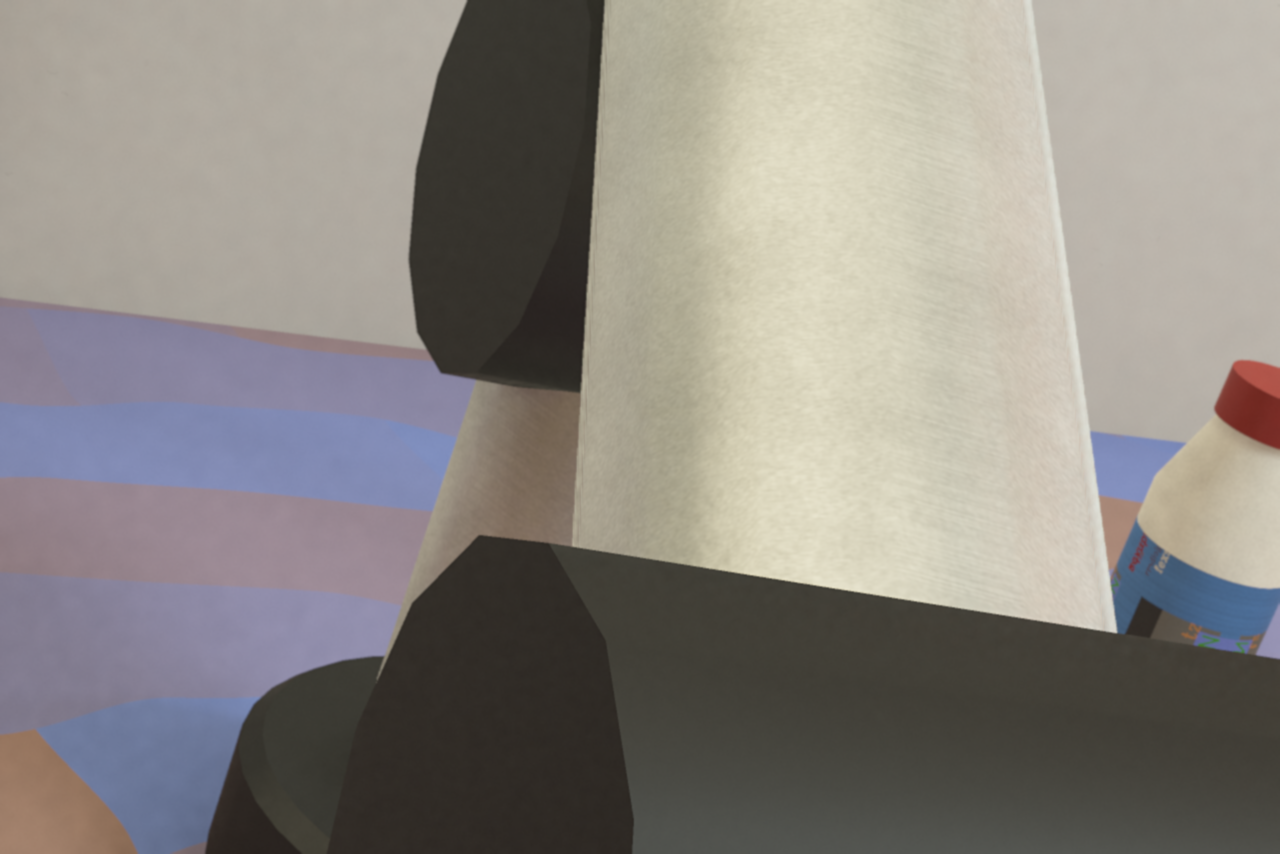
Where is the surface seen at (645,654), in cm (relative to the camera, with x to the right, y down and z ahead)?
(0.1, 2.1, 25.5)

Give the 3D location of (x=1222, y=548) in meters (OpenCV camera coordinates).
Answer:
(0.153, 0.032, 0.722)

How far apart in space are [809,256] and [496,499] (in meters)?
0.203

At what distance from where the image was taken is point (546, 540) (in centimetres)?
52.4

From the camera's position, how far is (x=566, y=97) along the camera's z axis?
481 mm

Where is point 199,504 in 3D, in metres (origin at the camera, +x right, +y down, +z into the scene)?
(-0.118, 0.021, 0.736)

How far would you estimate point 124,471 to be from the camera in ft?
2.425

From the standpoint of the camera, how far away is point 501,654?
277mm

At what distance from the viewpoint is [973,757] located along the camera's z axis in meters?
0.265

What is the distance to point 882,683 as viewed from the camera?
0.266 metres

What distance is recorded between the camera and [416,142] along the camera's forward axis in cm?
85.8

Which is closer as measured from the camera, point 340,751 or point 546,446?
point 546,446

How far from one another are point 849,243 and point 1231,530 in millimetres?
409

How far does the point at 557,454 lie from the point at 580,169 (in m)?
0.067

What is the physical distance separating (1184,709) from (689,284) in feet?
0.290

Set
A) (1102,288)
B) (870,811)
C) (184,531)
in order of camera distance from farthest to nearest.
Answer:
1. (1102,288)
2. (184,531)
3. (870,811)

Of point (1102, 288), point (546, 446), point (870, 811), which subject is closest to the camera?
point (870, 811)

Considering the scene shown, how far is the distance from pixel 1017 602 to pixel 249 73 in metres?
0.561

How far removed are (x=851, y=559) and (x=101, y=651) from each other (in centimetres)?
38.2

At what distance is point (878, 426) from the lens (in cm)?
31.2

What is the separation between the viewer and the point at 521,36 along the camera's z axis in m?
0.507
